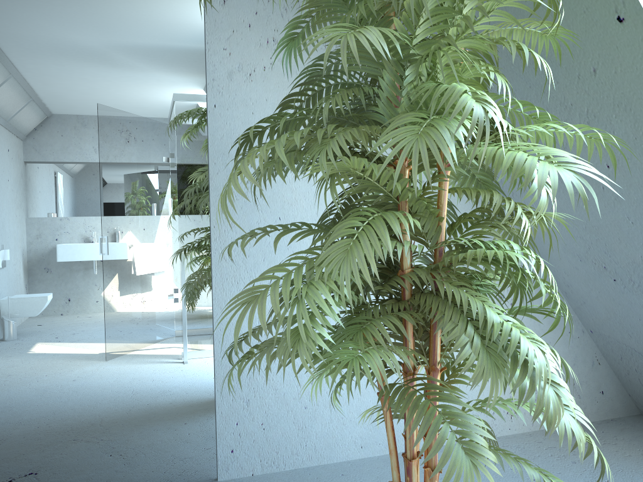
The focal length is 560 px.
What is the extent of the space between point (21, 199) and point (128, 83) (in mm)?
595

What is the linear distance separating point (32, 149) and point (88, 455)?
1192mm

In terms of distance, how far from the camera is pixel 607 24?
162 centimetres

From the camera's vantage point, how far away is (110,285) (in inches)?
85.5

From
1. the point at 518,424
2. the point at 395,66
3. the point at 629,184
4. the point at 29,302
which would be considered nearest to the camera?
the point at 395,66

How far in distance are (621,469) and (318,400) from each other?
129 centimetres

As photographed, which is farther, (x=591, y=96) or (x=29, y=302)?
(x=29, y=302)

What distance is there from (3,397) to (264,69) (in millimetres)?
1621

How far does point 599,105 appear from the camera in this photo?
1834mm

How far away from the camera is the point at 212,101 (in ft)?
7.41

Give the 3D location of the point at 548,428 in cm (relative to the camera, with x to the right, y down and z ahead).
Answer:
(47, 38, 114)

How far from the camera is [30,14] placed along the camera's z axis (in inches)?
81.4

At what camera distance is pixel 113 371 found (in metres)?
2.18

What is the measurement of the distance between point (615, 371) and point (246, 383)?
1928 millimetres

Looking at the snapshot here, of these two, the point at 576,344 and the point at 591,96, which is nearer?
the point at 591,96

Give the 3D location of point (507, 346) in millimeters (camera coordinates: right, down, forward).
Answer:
(389, 220, 1164)

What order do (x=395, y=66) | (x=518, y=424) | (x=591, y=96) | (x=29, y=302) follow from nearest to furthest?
(x=395, y=66) < (x=591, y=96) < (x=29, y=302) < (x=518, y=424)

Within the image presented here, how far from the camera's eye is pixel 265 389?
7.71ft

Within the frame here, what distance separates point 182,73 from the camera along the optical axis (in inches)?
88.1

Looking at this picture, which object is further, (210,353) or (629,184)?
(210,353)

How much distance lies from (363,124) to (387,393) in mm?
637

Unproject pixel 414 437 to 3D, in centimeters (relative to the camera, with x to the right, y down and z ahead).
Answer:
(22, 47, 134)

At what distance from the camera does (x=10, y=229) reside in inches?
81.1
